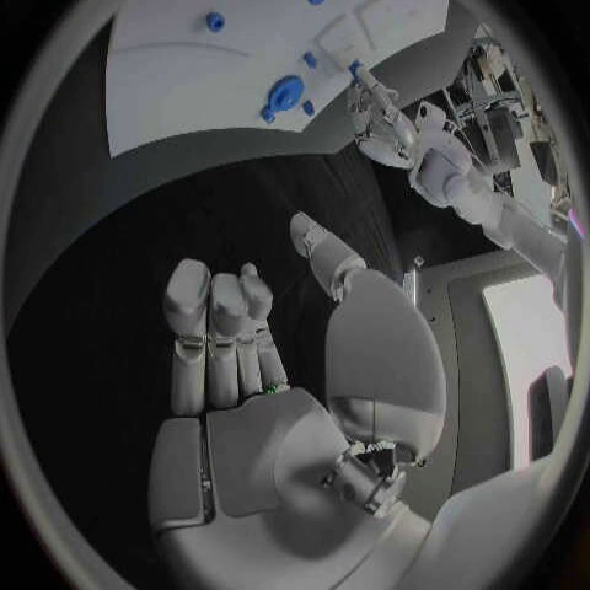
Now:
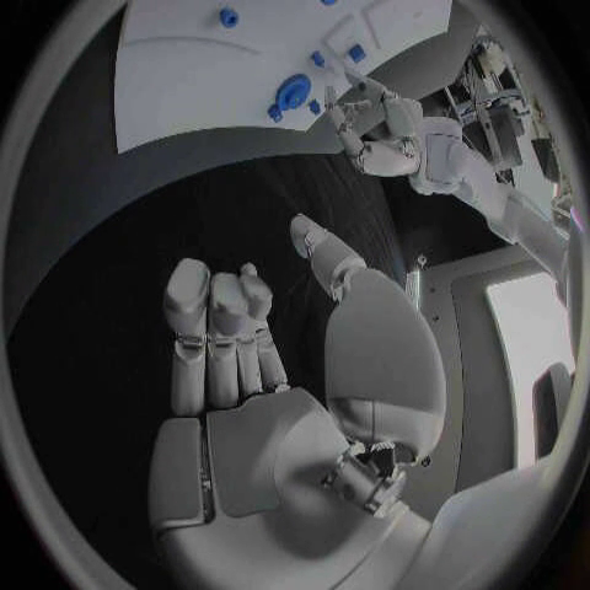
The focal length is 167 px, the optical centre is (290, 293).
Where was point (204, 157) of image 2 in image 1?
[199, 158]
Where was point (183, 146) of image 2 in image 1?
[178, 148]
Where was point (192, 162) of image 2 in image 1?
[187, 163]
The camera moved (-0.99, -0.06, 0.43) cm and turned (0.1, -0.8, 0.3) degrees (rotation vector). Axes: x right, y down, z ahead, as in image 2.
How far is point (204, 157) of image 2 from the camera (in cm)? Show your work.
Match in image 1: (199, 158)
Lens distortion: too large to triangulate
Depth by eye ≈ 23.8 cm
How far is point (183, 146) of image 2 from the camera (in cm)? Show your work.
Match in image 1: (178, 148)
Lens distortion: too large to triangulate
Depth by eye ≈ 17.9 cm
